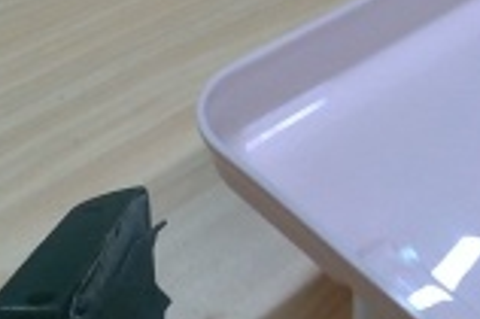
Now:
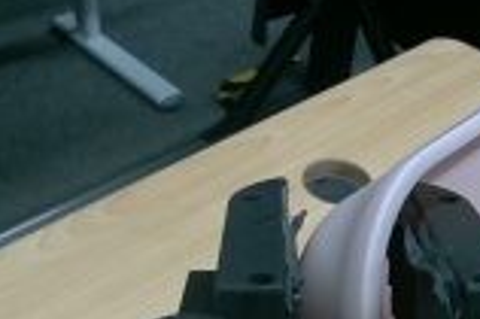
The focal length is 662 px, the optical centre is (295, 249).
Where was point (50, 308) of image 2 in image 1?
[68, 27]
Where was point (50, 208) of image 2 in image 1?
hidden
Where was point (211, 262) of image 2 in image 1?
out of view
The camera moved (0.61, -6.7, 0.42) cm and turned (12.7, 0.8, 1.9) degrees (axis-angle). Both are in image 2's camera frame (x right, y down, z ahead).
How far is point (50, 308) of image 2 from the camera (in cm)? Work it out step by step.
Same point in image 1: (68, 27)
Lens distortion: small
Without the rotation = (68, 27) rotated by (-12.7, -0.8, -1.9) degrees = (64, 188)
Parallax in y = 188 − 308 = -120 px
Pixels from centre = 188 − 249 = -61 px
Depth = (focal length × move down − pixels from centre × move ahead) / parallax = (662 × (-6.7) − (-61) × 0.42) / (-120) = (-4435.4 − (-25.62)) / (-120) = -4409.78 / (-120) = 36.7 cm
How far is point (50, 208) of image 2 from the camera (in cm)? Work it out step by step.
Same point in image 1: hidden, so can't triangulate
Depth ≈ 132.5 cm
